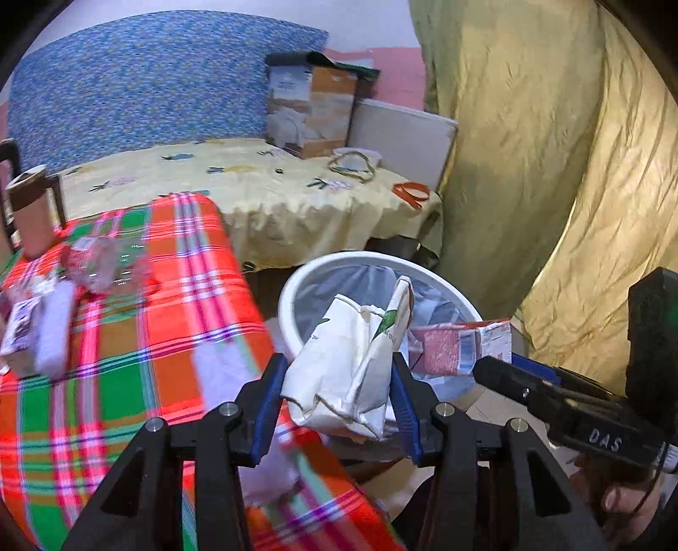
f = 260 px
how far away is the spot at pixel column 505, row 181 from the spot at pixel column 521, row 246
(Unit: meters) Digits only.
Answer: 0.243
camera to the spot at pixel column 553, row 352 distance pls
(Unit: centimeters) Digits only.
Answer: 74.4
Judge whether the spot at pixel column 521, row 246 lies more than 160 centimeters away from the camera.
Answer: no
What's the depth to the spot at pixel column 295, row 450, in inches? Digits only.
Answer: 5.8
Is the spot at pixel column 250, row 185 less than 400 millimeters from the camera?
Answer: no
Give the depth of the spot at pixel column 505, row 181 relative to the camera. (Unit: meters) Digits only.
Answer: 0.726
